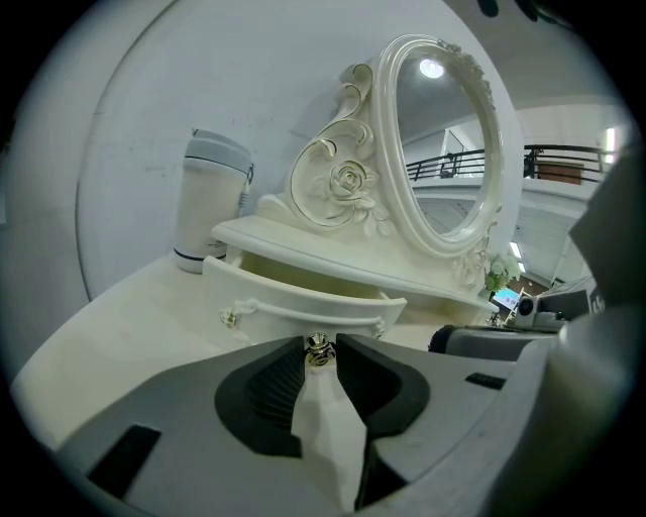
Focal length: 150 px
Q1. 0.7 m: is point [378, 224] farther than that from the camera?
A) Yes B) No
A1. B

